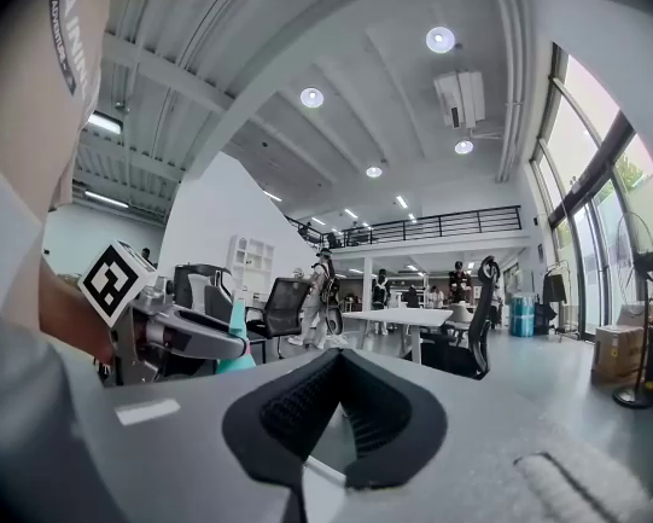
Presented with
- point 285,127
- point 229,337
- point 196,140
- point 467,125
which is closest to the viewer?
point 229,337

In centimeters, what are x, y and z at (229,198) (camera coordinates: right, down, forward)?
(-202.6, -130.6, 352.2)

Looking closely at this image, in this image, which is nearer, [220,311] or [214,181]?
[220,311]

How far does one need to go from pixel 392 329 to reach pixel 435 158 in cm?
602.3

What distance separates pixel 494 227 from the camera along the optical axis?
13.588ft

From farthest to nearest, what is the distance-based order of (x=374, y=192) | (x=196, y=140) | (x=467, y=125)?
(x=374, y=192), (x=467, y=125), (x=196, y=140)

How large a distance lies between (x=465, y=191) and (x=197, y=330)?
7.067 m

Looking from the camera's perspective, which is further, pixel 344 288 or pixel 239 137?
pixel 344 288

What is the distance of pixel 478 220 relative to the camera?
4446 mm

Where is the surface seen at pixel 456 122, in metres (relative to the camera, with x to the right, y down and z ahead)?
(2.775, -3.067, 2.853)

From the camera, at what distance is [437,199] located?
5519 mm

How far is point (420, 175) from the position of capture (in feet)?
19.270

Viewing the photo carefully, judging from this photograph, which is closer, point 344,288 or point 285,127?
point 285,127

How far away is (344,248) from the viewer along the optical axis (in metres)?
7.443

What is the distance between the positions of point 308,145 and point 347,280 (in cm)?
588.8

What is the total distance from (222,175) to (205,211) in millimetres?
906

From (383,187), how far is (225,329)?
304.50 inches

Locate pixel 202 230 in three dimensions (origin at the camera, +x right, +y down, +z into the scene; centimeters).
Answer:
(-224.2, -56.5, 296.9)

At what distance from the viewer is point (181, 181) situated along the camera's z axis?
96.73 inches

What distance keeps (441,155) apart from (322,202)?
5453mm

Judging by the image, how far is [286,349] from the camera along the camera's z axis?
8.134ft

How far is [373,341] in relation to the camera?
3.300 m

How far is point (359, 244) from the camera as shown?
744.7 centimetres
